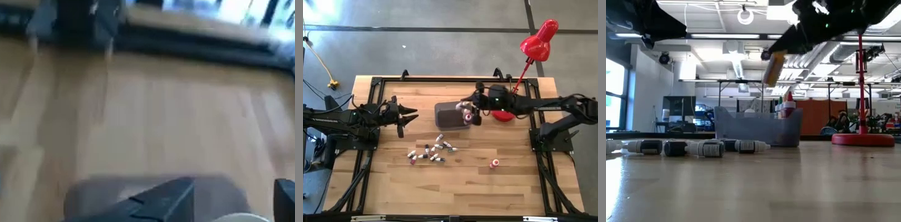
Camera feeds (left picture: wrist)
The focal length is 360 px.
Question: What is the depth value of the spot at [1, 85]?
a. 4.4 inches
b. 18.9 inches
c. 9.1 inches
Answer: b

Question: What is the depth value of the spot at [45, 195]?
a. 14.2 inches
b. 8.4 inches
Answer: a

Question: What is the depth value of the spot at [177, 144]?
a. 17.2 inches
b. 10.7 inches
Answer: a

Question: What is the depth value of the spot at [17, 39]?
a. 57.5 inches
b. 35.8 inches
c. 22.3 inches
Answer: c

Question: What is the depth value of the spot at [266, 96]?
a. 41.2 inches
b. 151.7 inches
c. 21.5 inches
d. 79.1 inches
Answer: c

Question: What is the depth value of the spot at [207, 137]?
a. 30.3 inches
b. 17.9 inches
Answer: b

